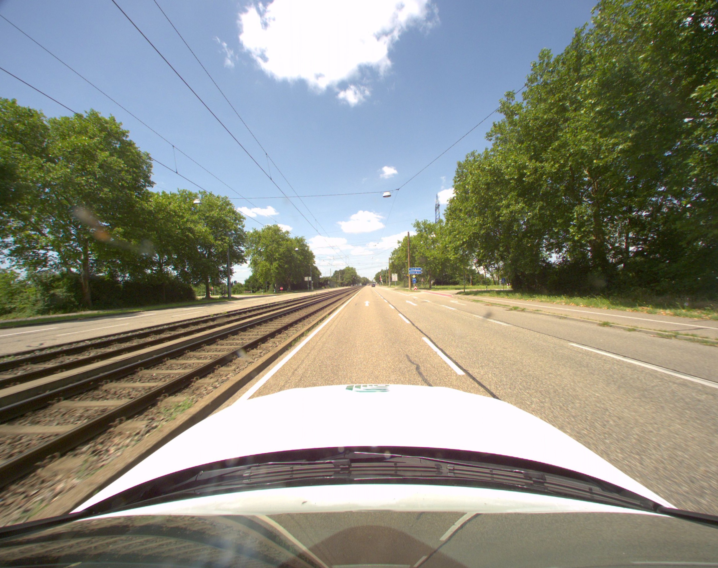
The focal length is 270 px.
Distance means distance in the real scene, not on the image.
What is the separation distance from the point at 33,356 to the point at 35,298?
81.1 feet

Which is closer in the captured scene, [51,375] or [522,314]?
[51,375]

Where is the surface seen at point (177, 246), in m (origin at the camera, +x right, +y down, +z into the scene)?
(-25.40, -4.75, 36.51)

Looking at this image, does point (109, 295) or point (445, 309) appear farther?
point (109, 295)

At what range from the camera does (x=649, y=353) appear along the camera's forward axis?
5.63 meters

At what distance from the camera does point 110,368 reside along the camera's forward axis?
5251 millimetres

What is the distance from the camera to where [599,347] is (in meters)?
6.17

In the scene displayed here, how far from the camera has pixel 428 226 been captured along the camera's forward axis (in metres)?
55.4

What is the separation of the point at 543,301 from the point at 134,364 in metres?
20.4

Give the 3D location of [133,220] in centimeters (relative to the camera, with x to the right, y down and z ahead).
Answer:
(-2161, -571, 2525)

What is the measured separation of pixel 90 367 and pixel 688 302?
2065cm

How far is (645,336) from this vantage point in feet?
24.6

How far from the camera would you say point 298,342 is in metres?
7.10

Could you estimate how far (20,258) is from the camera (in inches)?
1024

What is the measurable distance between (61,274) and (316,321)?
111 ft

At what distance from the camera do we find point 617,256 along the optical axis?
1846 centimetres

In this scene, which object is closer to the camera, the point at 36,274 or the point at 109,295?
the point at 36,274

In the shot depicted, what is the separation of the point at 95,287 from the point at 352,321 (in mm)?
31969

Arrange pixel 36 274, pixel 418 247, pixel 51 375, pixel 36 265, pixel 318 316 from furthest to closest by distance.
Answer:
pixel 418 247 → pixel 36 265 → pixel 36 274 → pixel 318 316 → pixel 51 375

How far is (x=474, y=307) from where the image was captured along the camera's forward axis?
1656 cm

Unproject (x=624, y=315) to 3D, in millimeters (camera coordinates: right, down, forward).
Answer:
(10254, 1284, 10564)

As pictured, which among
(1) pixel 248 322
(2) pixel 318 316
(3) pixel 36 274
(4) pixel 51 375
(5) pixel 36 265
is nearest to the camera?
(4) pixel 51 375

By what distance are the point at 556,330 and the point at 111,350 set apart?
1285cm
